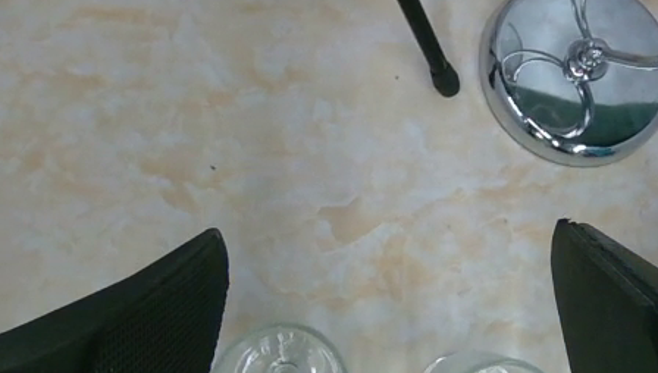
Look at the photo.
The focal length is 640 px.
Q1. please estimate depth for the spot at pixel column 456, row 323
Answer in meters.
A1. 0.423 meters.

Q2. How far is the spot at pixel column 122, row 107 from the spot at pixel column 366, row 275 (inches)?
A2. 7.9 inches.

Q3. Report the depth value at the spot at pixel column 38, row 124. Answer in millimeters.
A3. 442 millimeters.

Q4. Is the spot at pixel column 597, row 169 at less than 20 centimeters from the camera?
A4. No.

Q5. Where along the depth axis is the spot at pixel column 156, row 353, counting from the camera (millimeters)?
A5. 106 millimeters.

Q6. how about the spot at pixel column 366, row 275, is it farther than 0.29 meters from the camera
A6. Yes.

